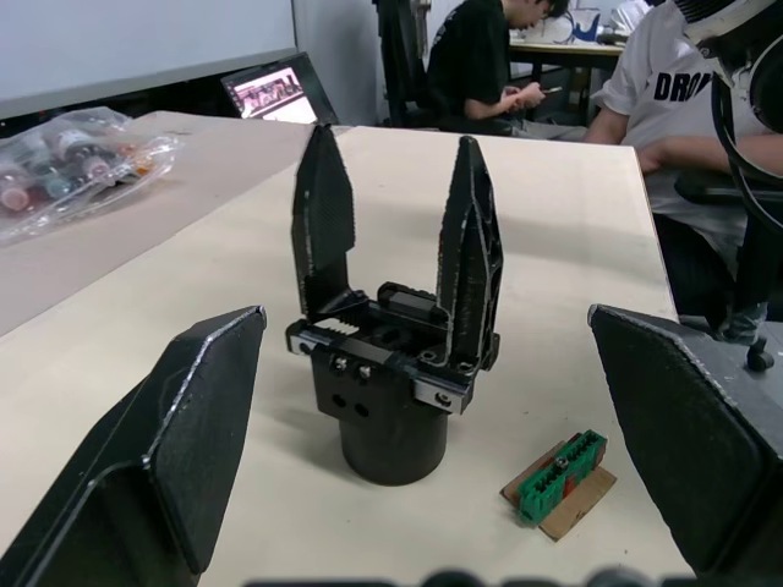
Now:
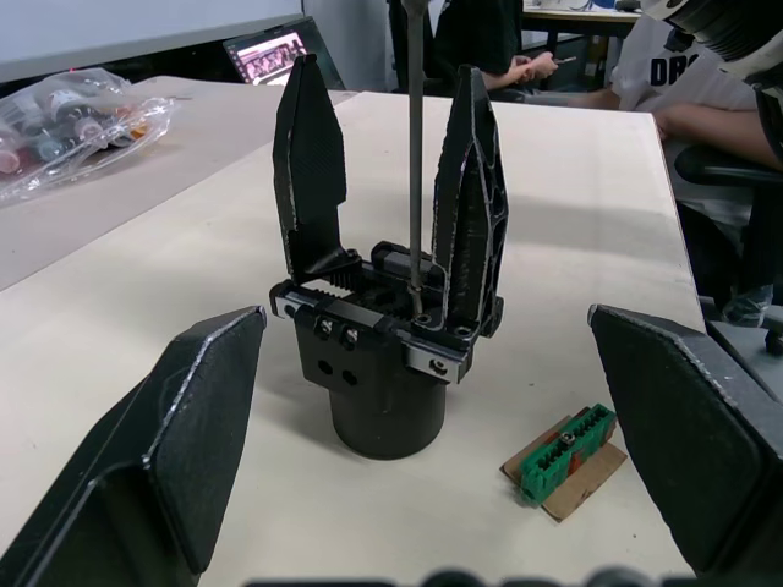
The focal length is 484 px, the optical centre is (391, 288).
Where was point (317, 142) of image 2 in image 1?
[330, 197]
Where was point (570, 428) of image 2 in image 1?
[564, 453]
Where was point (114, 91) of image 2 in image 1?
[118, 128]
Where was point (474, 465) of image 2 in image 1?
[475, 489]
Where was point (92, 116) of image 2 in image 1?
[99, 155]
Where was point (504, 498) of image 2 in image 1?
[504, 519]
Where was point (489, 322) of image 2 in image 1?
[488, 357]
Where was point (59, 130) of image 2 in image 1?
[67, 168]
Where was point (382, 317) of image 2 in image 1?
[391, 354]
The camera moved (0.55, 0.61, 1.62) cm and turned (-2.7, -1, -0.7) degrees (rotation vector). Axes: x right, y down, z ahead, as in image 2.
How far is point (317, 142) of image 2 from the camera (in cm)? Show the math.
Same point in image 1: (330, 197)
Lens distortion: small
With the camera's turn undone = (330, 197) rotated by (2.7, 1, 0.7) degrees = (339, 173)
Shift in y = 173 - 142 = 31 px
Pixels from centre = 173 - 288 = -115 px
Depth = (focal length * move down - pixels from centre * move ahead) / shift = (484 * 0.61 - (-115) * 1.62) / 31 = (295.24 - (-186.3)) / 31 = 481.54 / 31 = 15.5 cm
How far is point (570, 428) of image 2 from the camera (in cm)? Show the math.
Same point in image 1: (564, 453)
Lens distortion: small
With the camera's turn undone = (564, 453) rotated by (2.7, 1, 0.7) degrees = (569, 431)
Shift in y = 431 - 428 = 3 px, too small to triangulate
Estimated depth ≈ 17.9 cm
